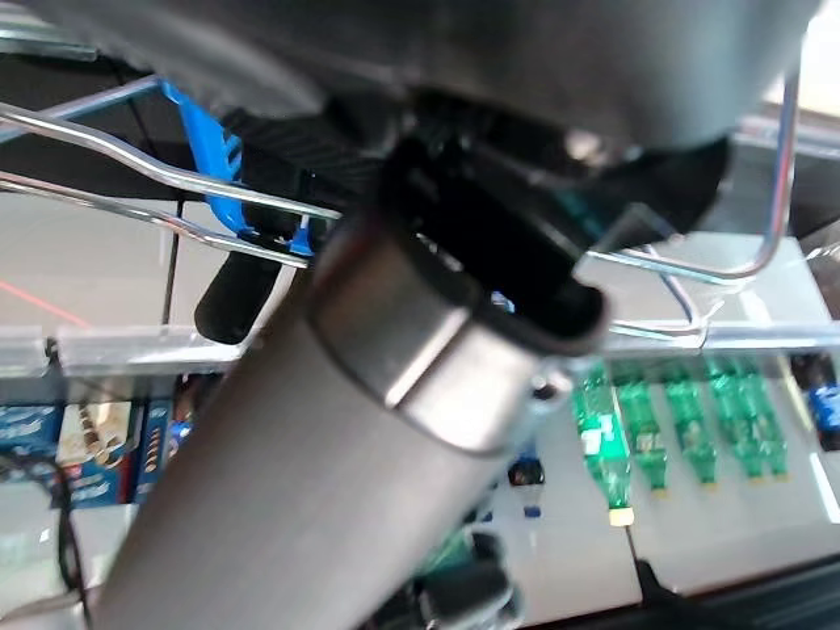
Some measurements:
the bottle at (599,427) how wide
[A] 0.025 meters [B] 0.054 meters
[B]
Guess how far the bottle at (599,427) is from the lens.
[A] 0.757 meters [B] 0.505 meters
[B]
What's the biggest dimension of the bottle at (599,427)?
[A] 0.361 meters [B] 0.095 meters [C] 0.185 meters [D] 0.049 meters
[C]
